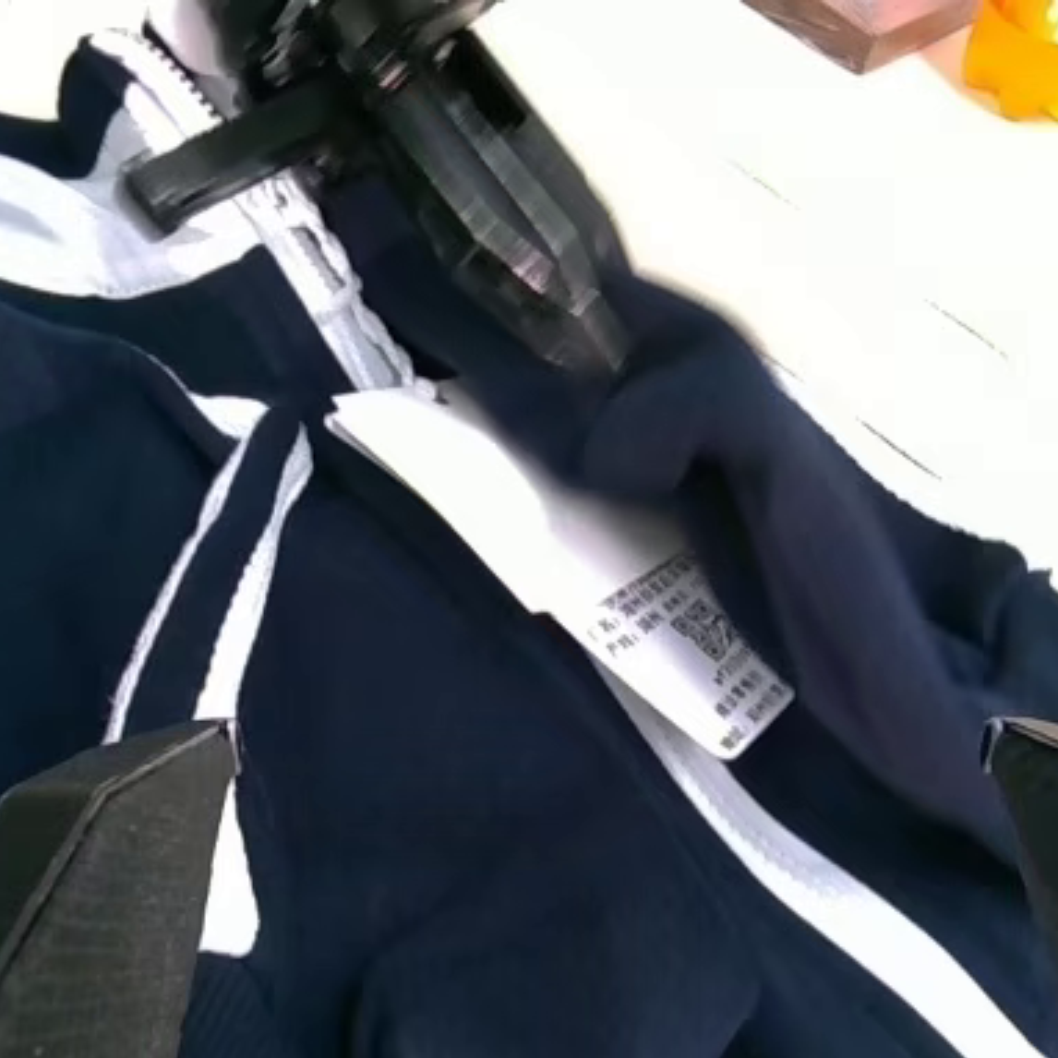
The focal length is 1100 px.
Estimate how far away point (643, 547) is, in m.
0.241
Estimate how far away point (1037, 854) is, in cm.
9.5
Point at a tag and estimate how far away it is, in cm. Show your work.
Position in the image: (599, 566)
Edge pixels: (380, 391), (782, 710)
Span in pixels = sqrt((782 - 380)**2 + (710 - 391)**2) = 513 px
Physical span ~ 11.0 cm
Depth = focal length * physical span / span in pixels = 1100 * 11.0 / 513 = 23.6 cm
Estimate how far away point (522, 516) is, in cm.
23.5
